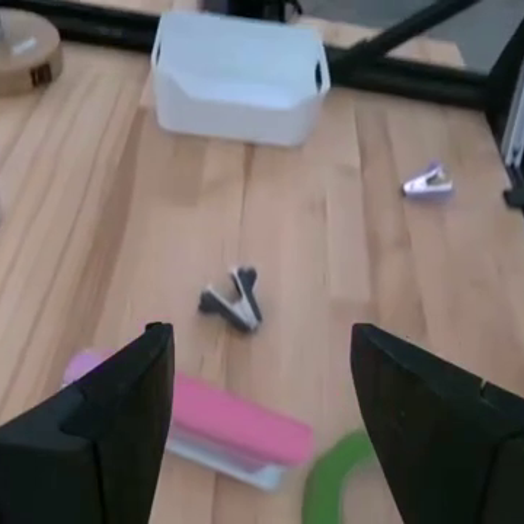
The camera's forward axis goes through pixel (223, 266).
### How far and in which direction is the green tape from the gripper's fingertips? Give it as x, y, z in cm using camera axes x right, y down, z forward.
(8.3, 11.7, 23.2)

